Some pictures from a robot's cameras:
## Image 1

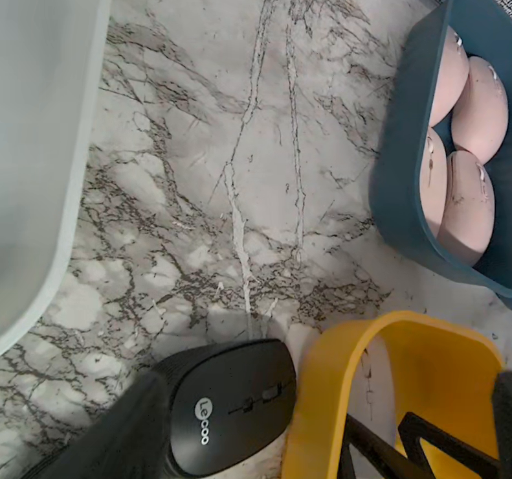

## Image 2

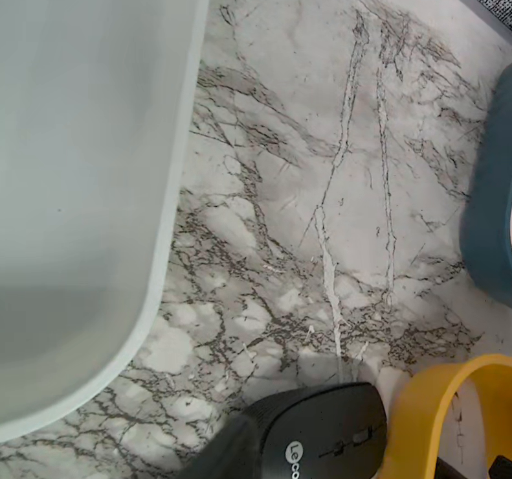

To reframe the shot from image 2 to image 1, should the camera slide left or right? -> Right
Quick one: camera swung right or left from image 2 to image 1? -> Right
